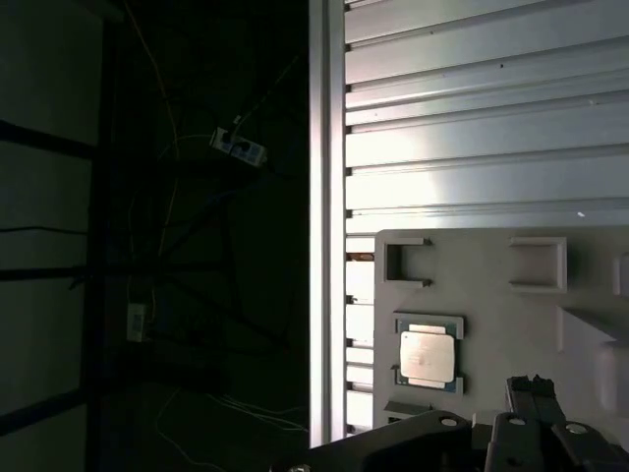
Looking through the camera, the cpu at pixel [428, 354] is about 286 mm away.
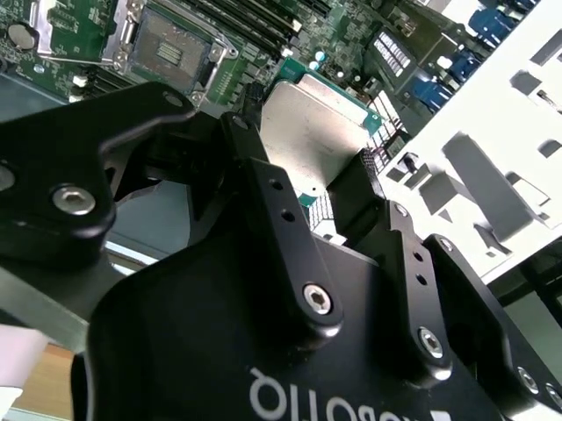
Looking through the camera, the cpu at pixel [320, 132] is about 149 mm away.
